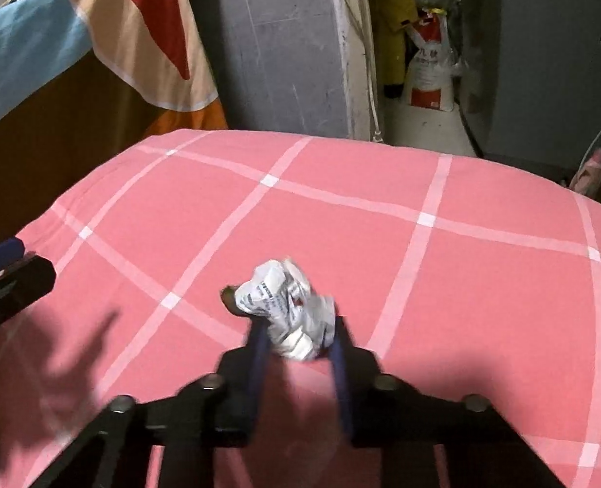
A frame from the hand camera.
Depth of the point at <46, 153> from the viewer, in mm? A rough figure will do.
Answer:
231 mm.
Between the point at <440, 160> and the point at <289, 328>, what's the distance, in mm? A rough figure will do.
Answer:
158 mm.
Between the point at <57, 117> and the point at <267, 73>, which is at greater depth?
Answer:
The point at <267, 73>.
How far apart, point to point, are the point at <267, 73> and the point at <46, 153>, in mm? A rough figure will do.
Answer:
443 mm.
Distance of the point at <507, 211> from the lens, in mm? A rough figure will do.
Answer:
145 mm.
What's the z-distance of the point at <72, 98> from the camera, in mm? A rough figure will do.
Answer:
238 mm.
